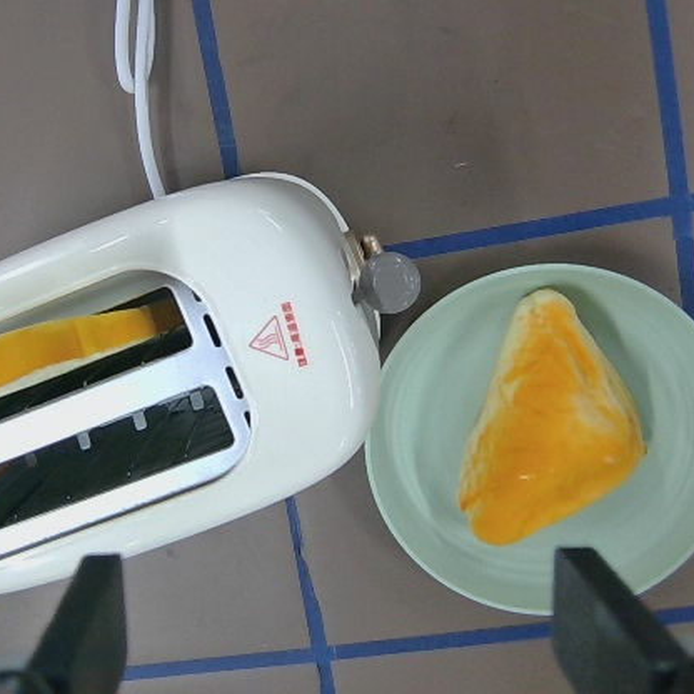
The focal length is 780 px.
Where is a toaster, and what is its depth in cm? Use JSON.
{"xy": [164, 439], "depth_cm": 34.1}
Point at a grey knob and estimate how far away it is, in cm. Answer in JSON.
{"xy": [391, 281], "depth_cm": 30.6}
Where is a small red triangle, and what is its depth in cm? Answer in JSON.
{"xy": [267, 339], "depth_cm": 28.8}
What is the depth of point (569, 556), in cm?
13.7
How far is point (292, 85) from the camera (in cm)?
43.1
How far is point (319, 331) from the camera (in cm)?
28.5
